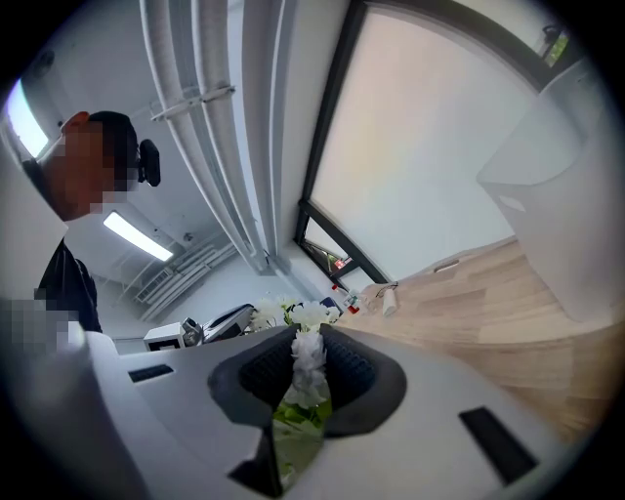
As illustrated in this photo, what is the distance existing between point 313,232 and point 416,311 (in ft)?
5.430

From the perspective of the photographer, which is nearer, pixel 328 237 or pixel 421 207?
pixel 421 207

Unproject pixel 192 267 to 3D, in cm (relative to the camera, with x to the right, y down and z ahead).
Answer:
(-227.1, 31.0, 237.4)

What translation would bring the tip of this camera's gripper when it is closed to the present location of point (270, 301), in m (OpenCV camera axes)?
(-0.070, 0.042, 0.160)

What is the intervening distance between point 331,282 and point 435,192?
70.85 inches

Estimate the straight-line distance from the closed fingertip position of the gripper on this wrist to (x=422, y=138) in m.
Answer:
0.894

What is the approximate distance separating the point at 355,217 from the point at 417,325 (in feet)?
3.280

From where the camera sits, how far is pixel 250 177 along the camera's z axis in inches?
42.74

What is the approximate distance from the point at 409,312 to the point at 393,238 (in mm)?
753

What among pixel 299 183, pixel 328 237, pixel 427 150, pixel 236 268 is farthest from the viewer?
pixel 236 268

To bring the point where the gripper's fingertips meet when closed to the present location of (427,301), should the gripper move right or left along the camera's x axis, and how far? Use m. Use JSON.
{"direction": "right", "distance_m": 0.375}

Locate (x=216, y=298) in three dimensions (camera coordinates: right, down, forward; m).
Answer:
(-1.933, 0.962, 2.619)

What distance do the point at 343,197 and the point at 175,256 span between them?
306.1cm

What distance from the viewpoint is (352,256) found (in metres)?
1.435

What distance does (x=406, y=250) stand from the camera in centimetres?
101.4

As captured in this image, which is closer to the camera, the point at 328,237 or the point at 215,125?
the point at 215,125

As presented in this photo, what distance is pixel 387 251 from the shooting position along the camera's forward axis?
117.8 centimetres

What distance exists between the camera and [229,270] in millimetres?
2858

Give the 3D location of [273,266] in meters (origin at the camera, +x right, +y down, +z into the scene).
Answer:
(-0.729, 0.294, 2.784)

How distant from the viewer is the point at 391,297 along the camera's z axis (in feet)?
1.909

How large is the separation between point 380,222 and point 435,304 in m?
0.811

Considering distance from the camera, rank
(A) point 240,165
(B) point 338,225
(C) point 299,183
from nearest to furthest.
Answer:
(A) point 240,165, (C) point 299,183, (B) point 338,225

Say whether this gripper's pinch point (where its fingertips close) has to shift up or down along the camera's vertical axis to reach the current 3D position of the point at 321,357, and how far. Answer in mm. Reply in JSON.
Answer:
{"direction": "down", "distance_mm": 22}

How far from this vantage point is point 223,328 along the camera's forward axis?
0.674 feet

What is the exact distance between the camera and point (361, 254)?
1405 mm

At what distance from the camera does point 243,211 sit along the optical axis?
127.7 centimetres
